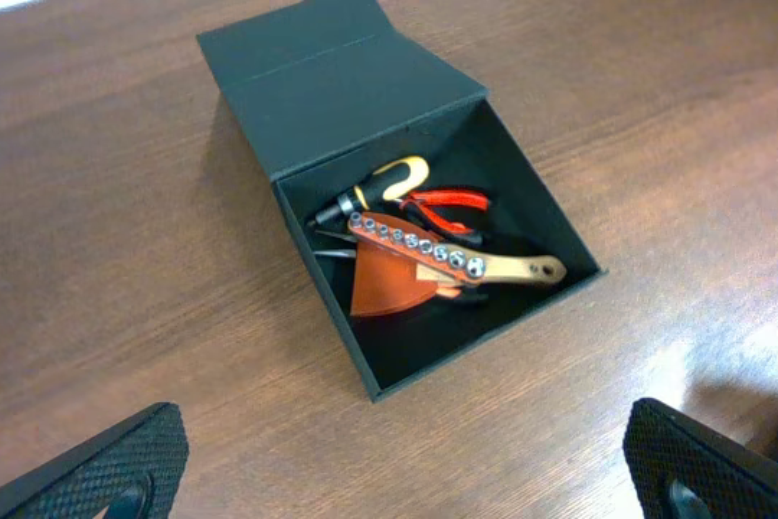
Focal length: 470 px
### What lateral correction lines the TCP up with the red pliers @ (x=451, y=196)? Report lengths in cm. Return JSON. Count right as positive.
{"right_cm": 4}

### From the wrist camera's point of view, how high or low is the lid @ (x=326, y=80) relative to the gripper's aim? Report lengths in cm. Return JSON. Positive means up.
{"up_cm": 3}

### Figure out the distance from the fingertips to the screwdriver @ (x=402, y=173). Report lengths in cm. Return JSON.
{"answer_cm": 33}

### How much further along its pointing direction must the tool tip go to reach the level of the lid @ (x=326, y=80)? Report lengths in cm. Return JSON.
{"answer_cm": 42}

